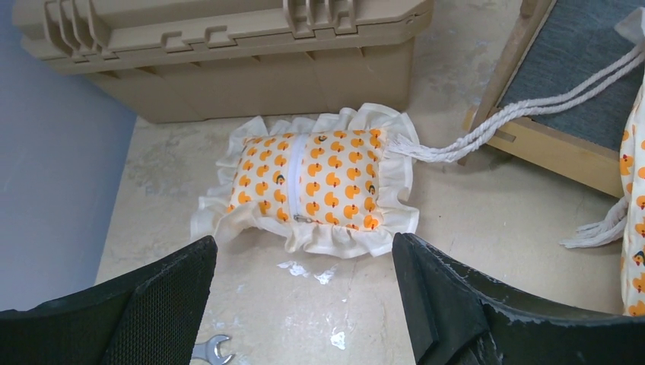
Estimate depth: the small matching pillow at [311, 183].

363 millimetres

